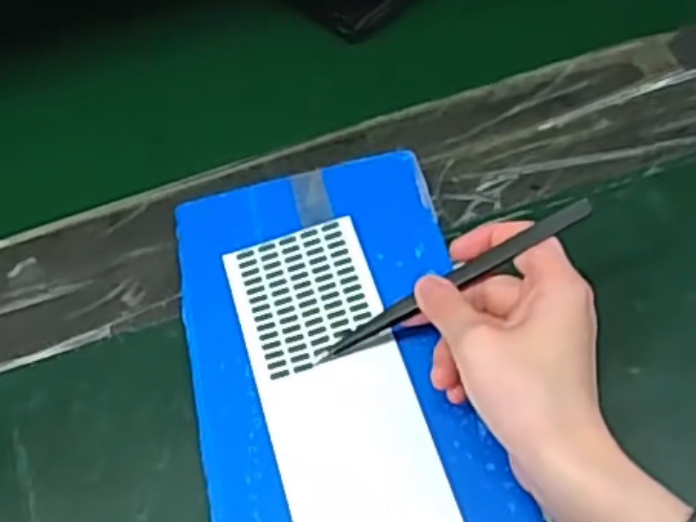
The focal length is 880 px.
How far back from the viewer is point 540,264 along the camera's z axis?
0.358m

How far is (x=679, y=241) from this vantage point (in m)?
0.435

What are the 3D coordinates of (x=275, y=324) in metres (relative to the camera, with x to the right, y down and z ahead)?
(-0.034, 0.030, 0.411)

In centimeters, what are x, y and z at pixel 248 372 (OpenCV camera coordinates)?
(-4.5, 5.1, 39.8)

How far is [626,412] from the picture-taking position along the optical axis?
1.283ft

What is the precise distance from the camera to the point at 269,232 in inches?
17.27

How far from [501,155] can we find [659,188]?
82mm

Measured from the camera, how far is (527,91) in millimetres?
494

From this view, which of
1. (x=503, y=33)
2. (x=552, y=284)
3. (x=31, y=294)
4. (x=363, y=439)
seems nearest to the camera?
(x=552, y=284)

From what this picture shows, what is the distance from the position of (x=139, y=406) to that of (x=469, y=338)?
0.158 m

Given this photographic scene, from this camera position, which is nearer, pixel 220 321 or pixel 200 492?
pixel 200 492

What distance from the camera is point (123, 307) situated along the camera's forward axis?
43.0cm

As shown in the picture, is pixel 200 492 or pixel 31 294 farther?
pixel 31 294

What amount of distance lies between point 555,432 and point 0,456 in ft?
0.794

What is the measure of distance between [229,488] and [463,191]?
194mm

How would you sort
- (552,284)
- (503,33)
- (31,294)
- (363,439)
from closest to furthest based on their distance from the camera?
(552,284) < (363,439) < (31,294) < (503,33)

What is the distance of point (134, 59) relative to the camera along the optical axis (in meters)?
0.699

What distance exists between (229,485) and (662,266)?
22.9cm

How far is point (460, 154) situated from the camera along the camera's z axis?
47.4cm

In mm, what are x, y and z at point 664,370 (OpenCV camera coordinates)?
(142, 49, 397)

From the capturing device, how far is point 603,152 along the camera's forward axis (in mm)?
468

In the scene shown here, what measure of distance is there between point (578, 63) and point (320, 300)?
0.212 metres
